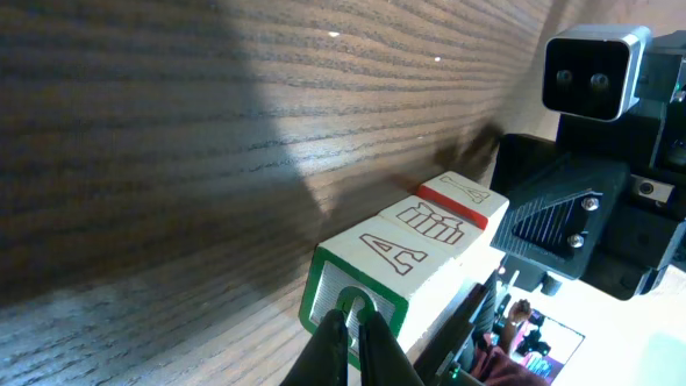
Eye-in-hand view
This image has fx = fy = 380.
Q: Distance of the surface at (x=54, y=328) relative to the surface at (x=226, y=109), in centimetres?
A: 3.9 cm
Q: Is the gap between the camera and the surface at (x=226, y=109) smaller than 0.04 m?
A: No
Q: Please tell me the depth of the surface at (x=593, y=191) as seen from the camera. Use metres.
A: 0.179 m
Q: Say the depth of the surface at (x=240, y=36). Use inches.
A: 2.2 in
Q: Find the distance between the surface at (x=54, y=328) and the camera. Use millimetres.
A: 53 mm
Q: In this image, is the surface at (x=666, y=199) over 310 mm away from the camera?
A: No
